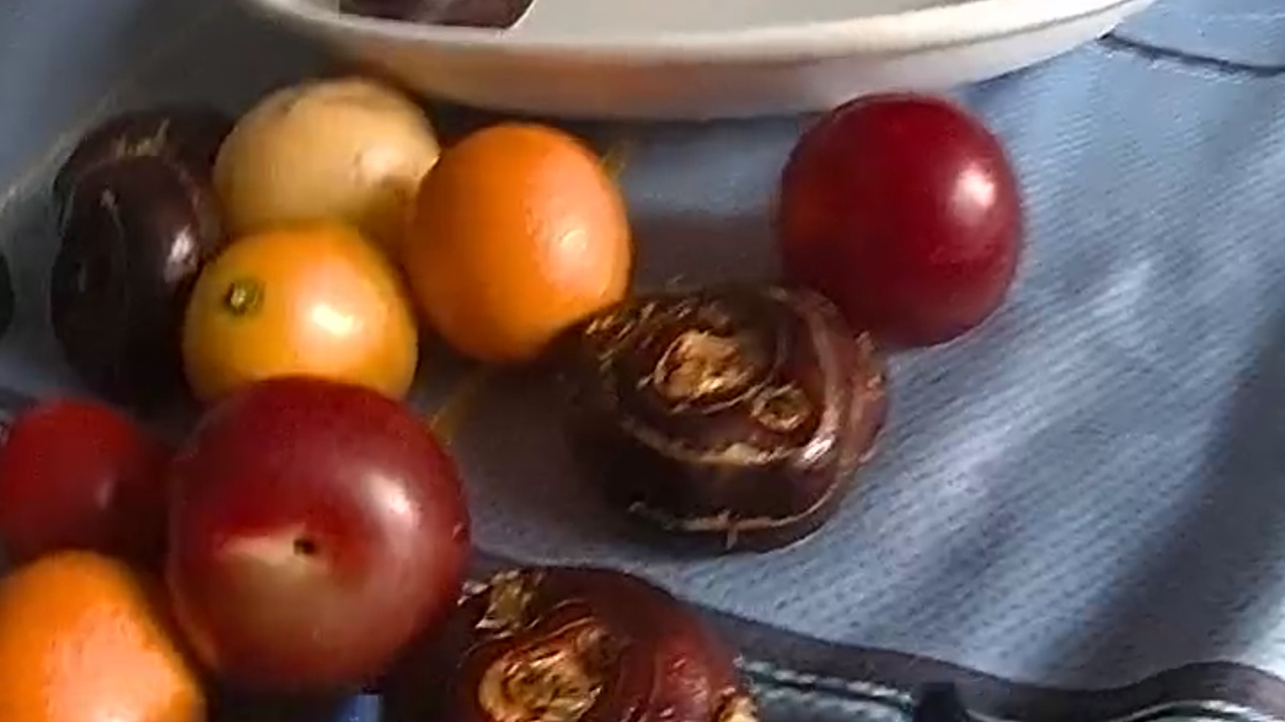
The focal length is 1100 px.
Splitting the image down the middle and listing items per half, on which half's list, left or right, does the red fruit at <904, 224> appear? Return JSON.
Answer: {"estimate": "right"}
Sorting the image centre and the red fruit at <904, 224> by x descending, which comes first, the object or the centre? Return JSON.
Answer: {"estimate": "the object"}
